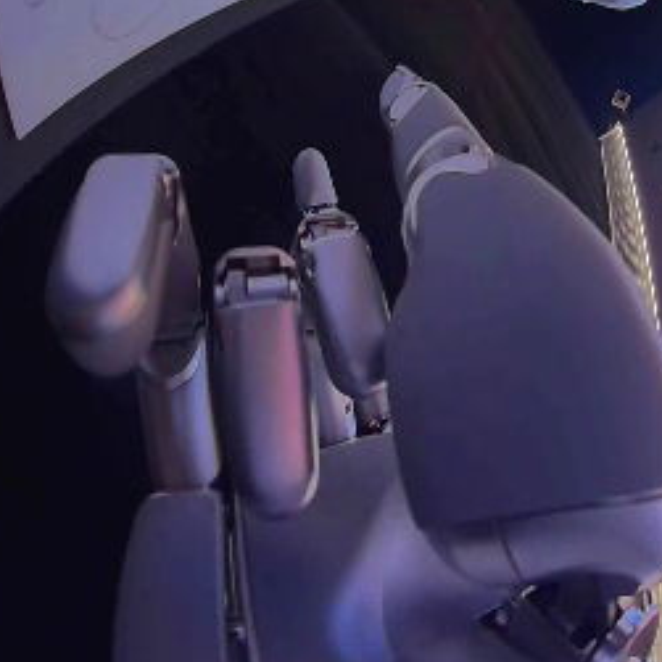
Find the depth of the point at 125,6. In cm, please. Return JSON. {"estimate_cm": 16.8}
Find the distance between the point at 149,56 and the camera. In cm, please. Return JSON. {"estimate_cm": 24.5}
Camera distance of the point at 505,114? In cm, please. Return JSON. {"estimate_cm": 119.2}
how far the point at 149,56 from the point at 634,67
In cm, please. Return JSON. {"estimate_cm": 326.3}
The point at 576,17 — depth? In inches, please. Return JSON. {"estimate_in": 72.7}
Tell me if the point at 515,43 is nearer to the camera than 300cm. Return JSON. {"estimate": true}
